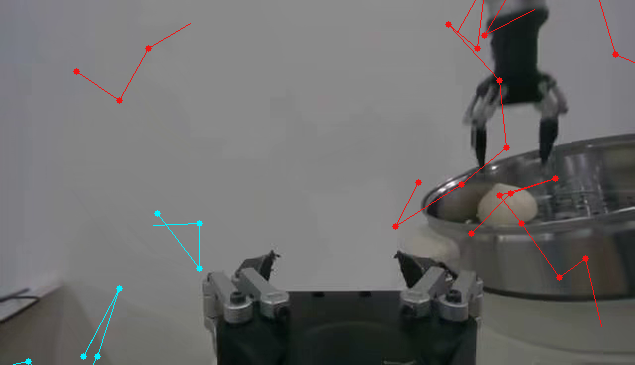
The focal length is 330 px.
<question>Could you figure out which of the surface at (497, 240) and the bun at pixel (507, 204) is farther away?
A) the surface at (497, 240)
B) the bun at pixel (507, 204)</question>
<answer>B) the bun at pixel (507, 204)</answer>
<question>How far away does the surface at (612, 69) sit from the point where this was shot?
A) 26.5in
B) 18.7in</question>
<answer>A) 26.5in</answer>
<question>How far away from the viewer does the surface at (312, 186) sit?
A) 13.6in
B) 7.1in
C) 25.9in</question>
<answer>C) 25.9in</answer>
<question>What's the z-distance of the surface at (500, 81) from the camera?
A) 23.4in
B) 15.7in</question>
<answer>B) 15.7in</answer>
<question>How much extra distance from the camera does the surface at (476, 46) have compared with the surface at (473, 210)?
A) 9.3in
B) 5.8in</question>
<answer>B) 5.8in</answer>
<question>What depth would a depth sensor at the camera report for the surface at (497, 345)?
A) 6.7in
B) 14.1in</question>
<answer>B) 14.1in</answer>
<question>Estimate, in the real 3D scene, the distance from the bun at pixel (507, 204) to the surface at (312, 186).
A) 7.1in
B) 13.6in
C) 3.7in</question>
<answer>B) 13.6in</answer>
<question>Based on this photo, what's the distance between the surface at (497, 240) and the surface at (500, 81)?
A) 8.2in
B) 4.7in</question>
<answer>A) 8.2in</answer>
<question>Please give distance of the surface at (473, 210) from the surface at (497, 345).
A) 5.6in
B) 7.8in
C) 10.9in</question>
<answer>B) 7.8in</answer>
